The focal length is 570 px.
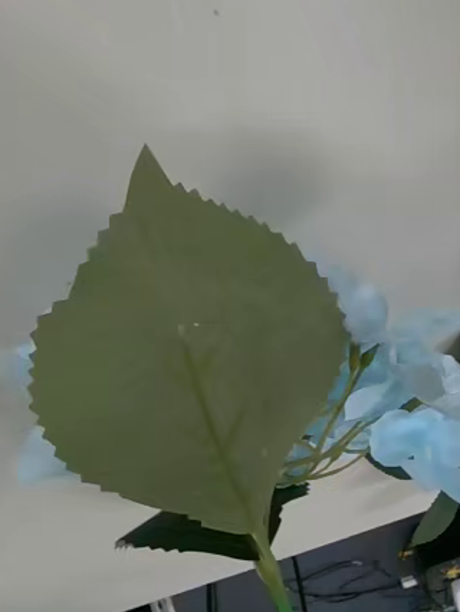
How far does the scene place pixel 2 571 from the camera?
0.333 metres

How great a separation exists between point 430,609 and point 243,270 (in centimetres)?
337.6

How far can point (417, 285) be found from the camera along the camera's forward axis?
0.746 ft

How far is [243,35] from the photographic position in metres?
0.154

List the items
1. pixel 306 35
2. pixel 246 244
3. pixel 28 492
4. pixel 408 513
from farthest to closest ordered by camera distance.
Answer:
pixel 408 513 → pixel 28 492 → pixel 306 35 → pixel 246 244

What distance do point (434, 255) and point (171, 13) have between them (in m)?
0.129

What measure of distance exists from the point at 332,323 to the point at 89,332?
0.066m

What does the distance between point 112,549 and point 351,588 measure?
97.67 inches

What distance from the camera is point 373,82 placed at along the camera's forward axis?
0.552ft

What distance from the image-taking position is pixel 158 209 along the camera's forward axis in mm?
121

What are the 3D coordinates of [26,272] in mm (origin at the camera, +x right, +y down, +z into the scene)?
(-67, -11, 193)

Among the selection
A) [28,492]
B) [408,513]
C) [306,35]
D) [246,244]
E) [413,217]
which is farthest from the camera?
[408,513]

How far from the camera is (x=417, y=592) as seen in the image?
104.68 inches

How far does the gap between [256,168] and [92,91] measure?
5.2cm

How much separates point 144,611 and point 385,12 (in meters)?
0.684

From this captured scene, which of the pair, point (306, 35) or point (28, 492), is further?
point (28, 492)

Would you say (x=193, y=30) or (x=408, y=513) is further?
(x=408, y=513)

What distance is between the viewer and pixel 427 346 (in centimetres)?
25.0

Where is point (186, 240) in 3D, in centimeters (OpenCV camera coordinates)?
(-0.9, -1.4, 12.6)

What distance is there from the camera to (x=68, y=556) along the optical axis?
0.335 metres

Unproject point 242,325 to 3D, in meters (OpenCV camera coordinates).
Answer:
(0.003, 0.005, 0.143)

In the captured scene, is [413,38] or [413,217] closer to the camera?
[413,38]

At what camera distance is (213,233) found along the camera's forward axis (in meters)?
0.128
